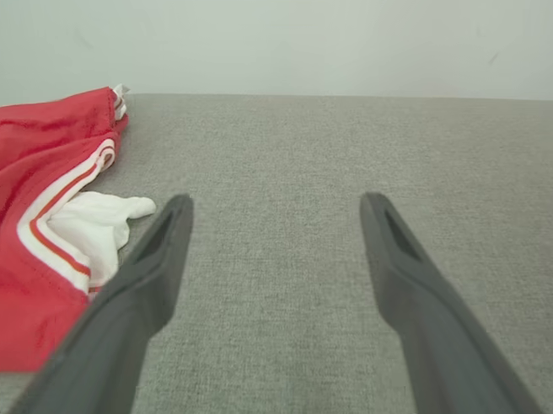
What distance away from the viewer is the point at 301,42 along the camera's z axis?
57.2 cm

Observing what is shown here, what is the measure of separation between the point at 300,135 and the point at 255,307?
7.16 inches

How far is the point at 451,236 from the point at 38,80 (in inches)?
25.05

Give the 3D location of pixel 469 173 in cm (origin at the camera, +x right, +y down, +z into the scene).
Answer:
(13.8, -2.4, 29.5)

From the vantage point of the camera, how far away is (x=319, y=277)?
0.224 m

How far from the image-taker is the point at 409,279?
8.6 cm

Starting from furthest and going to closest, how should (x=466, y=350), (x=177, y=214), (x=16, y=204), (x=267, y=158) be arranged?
(x=267, y=158), (x=16, y=204), (x=177, y=214), (x=466, y=350)

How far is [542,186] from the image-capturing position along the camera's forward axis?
0.282m

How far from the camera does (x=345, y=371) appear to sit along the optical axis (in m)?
0.185

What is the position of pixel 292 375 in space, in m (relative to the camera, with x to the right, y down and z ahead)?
(0.007, 0.075, 0.184)

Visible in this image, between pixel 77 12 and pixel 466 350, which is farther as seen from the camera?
pixel 77 12

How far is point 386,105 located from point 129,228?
28.4 centimetres

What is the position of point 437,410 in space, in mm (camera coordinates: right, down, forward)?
(27, 34, 69)

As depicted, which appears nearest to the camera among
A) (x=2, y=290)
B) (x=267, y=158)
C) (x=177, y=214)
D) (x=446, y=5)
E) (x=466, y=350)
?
(x=466, y=350)

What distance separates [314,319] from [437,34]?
19.84 inches

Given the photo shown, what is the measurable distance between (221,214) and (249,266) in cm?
4.9

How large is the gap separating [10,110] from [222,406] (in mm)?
265

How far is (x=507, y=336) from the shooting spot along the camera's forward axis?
0.642 feet

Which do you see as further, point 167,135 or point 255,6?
point 255,6

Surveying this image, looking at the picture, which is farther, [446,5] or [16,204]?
[446,5]

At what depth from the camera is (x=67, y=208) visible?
0.267 m

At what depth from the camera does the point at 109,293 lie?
78mm

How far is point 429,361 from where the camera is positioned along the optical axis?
74 millimetres
